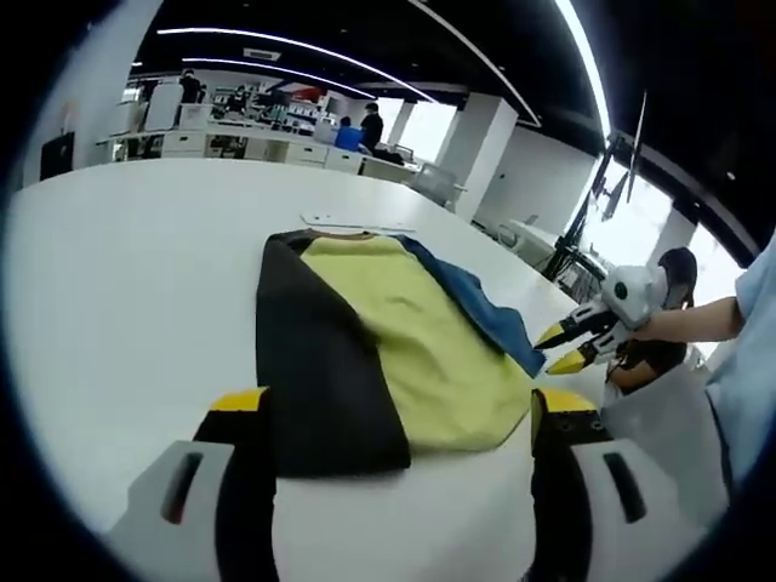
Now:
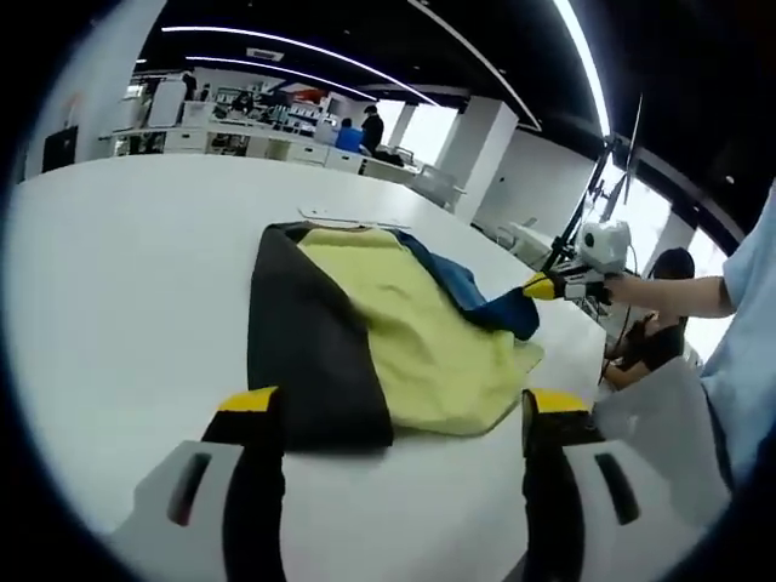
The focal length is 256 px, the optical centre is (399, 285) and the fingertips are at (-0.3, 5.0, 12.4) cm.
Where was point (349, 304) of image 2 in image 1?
[357, 320]
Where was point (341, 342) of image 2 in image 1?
[351, 360]
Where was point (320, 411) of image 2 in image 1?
[337, 436]
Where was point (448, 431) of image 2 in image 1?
[461, 447]
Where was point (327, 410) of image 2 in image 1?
[344, 435]
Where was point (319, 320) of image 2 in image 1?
[327, 338]
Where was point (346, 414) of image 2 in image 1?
[363, 439]
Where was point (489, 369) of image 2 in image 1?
[500, 382]
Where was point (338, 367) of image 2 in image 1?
[350, 386]
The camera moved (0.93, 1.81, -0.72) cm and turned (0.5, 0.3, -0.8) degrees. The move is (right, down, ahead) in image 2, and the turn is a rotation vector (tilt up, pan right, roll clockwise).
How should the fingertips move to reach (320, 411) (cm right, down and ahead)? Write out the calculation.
In image 1: (337, 436)
Lens distortion: too large to triangulate
Depth by eye ~ 15.0 cm
Right of the camera ~ -5.3 cm
Down from the camera ~ 8.4 cm
From the fingertips = (right, down, depth) - fingertips = (-5.3, 8.4, 15.0) - (-0.3, 5.0, 12.4) = (-5.0, 3.4, 2.6) cm
Between the fingers? no
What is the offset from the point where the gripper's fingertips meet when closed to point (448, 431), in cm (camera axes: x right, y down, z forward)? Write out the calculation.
In image 1: (461, 447)
Lens distortion: too large to triangulate
Depth by eye ~ 18.2 cm
Right of the camera ~ 4.0 cm
Down from the camera ~ 11.9 cm
From the fingertips = (right, down, depth) - fingertips = (4.0, 11.9, 18.2) - (-0.3, 5.0, 12.4) = (4.3, 6.9, 5.8) cm
Between the fingers? no
